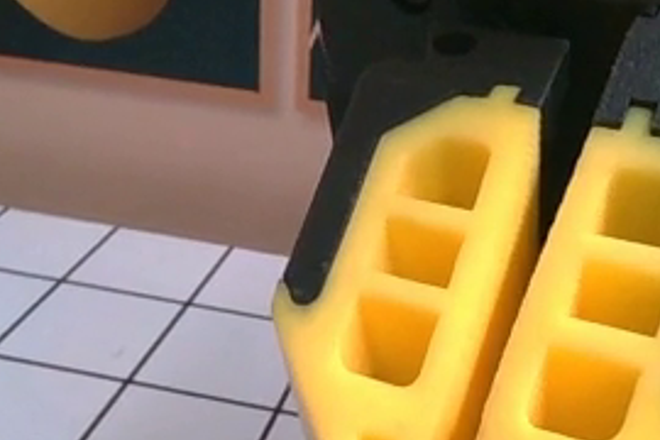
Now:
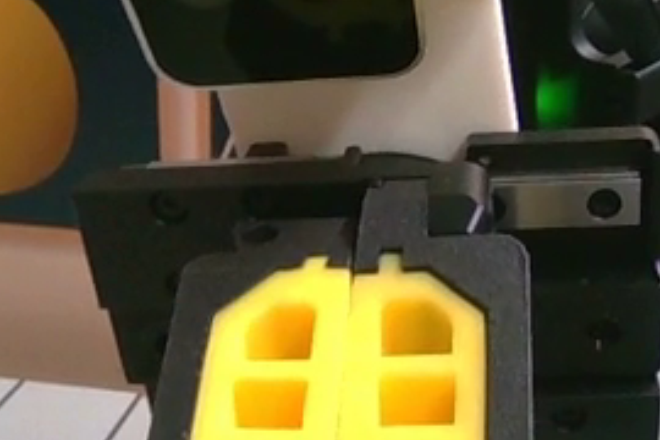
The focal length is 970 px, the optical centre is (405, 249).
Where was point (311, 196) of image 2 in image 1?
moved
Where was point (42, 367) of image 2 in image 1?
[137, 215]
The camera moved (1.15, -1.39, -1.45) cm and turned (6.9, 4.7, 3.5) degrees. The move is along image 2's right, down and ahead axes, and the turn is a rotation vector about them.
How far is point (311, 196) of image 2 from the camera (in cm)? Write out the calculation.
In image 1: it moved, so can't triangulate
Depth ≈ 16.1 cm
